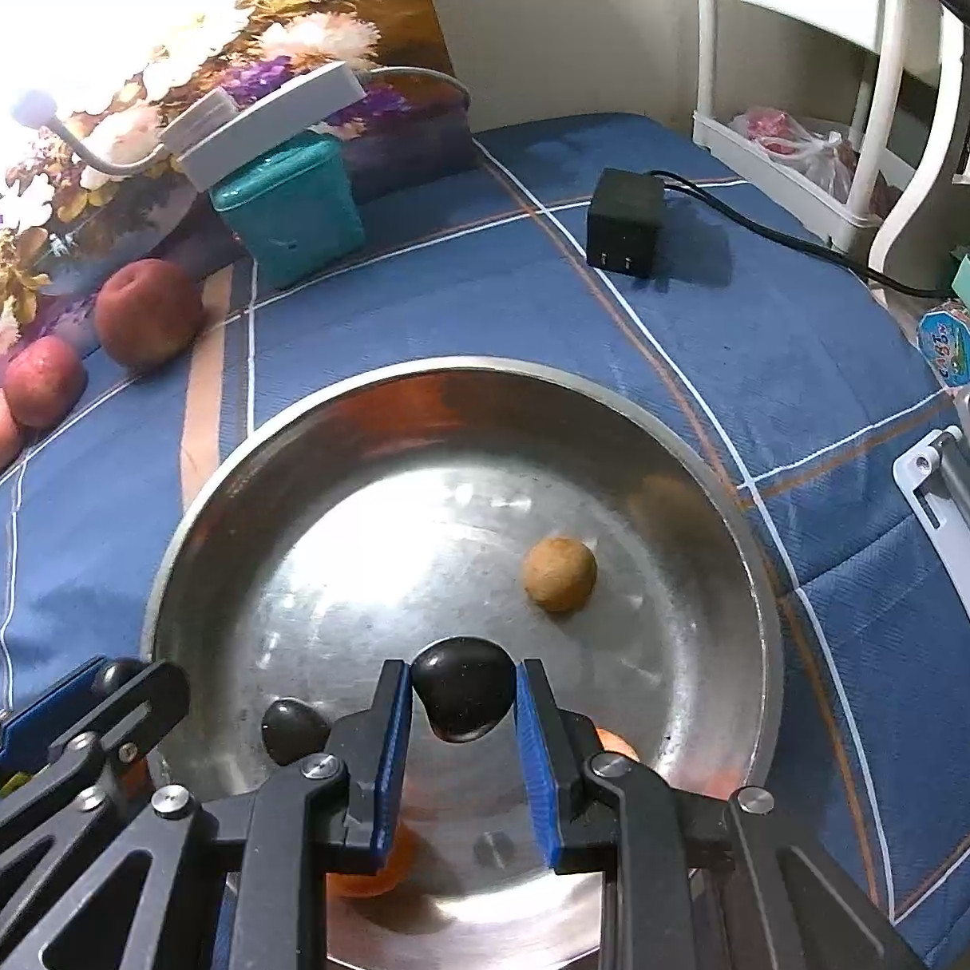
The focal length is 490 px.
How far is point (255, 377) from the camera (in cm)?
23.8
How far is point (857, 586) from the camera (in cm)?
15.1
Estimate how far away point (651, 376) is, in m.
0.198
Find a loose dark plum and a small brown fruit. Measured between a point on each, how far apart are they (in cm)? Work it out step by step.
Loose dark plum: pixel (295, 730), depth ≈ 15.7 cm
Small brown fruit: pixel (559, 573), depth ≈ 15.6 cm
Gap in the image plane ≈ 10.5 cm
Depth gap = 15.7 - 15.6 = 0.1 cm
Straight-line distance = sqrt(gap in the image plane^2 + depth gap^2) = sqrt(10.5^2 + 0.1^2) = 10.5 cm
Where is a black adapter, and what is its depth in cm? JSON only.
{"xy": [622, 220], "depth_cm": 19.4}
